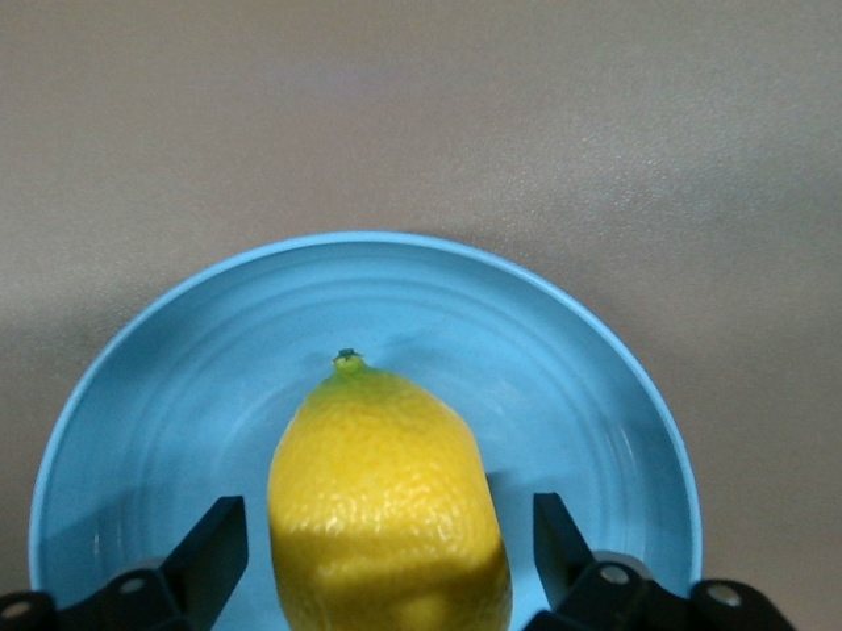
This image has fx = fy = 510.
Question: Would you say the lemon is less than 2 cm from the gripper's fingertips? Yes or no?
Answer: No.

